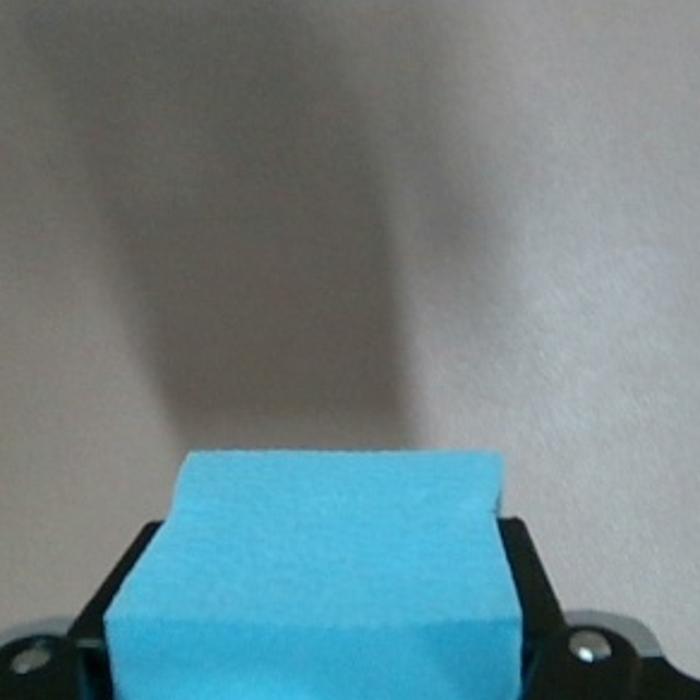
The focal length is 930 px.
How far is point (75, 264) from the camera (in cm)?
25.5
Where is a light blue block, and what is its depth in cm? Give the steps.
Pixel: (312, 624)
Edge pixels: (106, 620), (519, 620)
Size in the image = 519 - 106 = 413 px
Physical size ~ 5.3 cm
Distance = focal length * physical size / size in the image = 930 * 5.3 / 413 = 11.9 cm
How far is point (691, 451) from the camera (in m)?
0.257
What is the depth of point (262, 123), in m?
0.250
